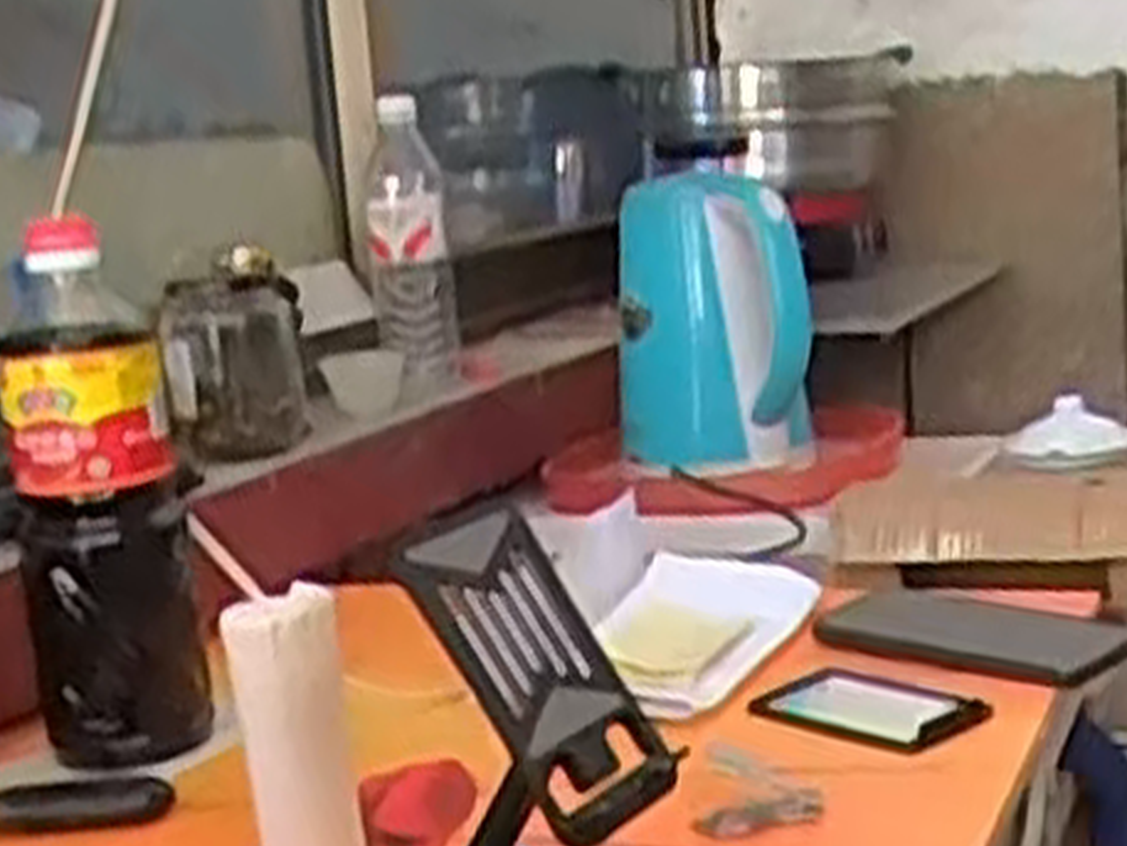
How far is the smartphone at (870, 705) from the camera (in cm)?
93.4
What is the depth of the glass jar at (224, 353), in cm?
127.3
